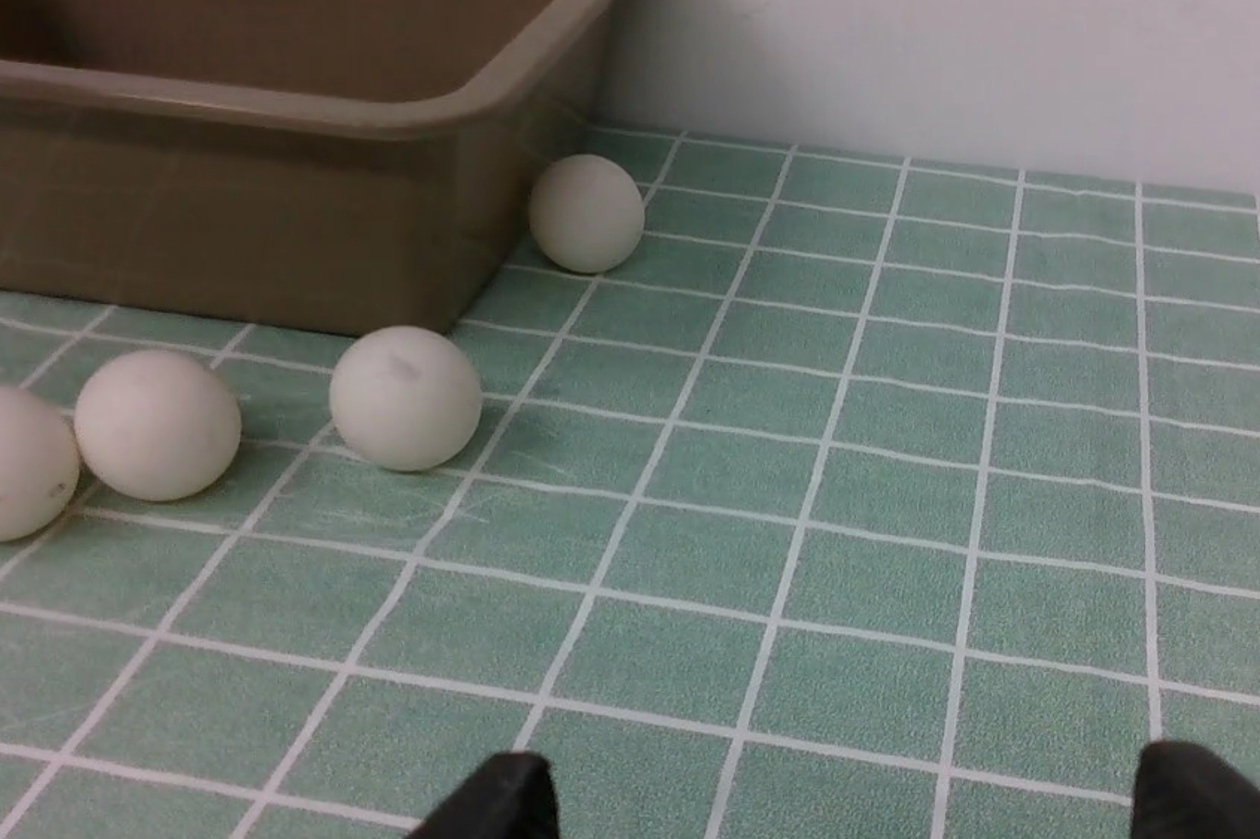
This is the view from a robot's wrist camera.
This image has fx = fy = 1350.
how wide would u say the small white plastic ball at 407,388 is 0.04 metres, roughly.
